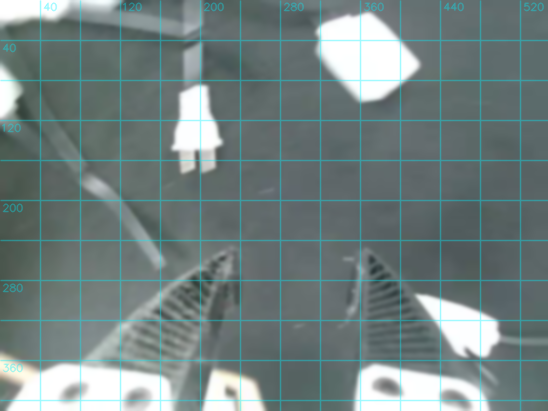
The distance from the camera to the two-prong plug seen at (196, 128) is 24 cm.
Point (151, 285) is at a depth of 25 cm.
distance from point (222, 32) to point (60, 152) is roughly 12 cm
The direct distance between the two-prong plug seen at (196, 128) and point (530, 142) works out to 23 cm.
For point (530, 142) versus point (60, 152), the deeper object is point (530, 142).
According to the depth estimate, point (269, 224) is 25 cm from the camera.
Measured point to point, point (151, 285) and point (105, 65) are 14 cm apart.
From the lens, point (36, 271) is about 24 cm away.
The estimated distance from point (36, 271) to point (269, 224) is 15 cm.
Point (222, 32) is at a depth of 24 cm.
